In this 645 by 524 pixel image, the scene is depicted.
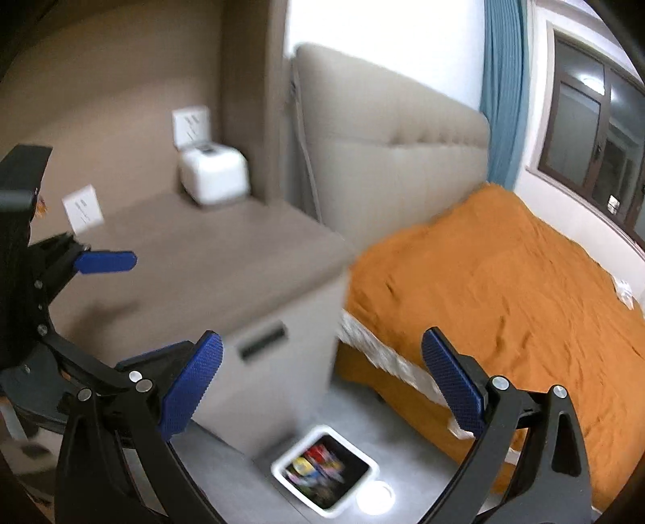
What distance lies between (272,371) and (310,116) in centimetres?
56.1

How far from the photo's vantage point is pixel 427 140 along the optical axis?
80.7 cm

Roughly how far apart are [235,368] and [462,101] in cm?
190.7

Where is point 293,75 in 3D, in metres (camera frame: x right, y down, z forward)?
(-0.068, -0.470, 0.484)

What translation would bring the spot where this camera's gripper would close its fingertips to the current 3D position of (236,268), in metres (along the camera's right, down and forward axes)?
(-0.108, -0.031, 0.173)

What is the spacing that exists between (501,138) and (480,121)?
16.87 inches

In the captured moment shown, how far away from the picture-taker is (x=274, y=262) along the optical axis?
12.41 inches

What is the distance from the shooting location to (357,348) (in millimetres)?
687

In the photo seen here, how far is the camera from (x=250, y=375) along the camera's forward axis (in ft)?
1.151

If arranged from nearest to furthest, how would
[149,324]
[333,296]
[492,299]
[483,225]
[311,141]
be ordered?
[149,324]
[333,296]
[311,141]
[492,299]
[483,225]

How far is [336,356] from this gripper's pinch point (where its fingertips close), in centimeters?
80.3

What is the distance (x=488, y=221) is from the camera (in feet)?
3.508

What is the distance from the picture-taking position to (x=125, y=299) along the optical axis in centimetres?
23.8

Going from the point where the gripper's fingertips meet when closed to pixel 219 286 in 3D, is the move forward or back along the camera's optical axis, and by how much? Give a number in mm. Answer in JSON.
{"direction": "forward", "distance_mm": 146}

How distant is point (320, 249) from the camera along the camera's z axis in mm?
345

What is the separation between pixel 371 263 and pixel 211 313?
57.6cm

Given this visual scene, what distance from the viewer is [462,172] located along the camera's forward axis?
1140 mm

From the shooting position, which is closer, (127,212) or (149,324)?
(149,324)

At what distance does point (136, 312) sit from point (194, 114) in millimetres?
454

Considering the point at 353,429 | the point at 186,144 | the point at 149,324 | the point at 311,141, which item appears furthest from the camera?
the point at 353,429

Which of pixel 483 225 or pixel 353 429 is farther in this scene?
pixel 483 225

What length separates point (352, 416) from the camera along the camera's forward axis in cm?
85.5

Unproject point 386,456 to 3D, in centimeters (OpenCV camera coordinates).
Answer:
(25.0, 73.3, 71.0)

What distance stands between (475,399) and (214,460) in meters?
1.017

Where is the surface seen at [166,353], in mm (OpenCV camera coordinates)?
(-83, 48, 109)

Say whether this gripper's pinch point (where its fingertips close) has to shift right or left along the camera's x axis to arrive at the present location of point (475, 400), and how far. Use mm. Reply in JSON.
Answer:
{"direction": "right", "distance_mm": 50}

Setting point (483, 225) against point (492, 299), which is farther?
point (483, 225)
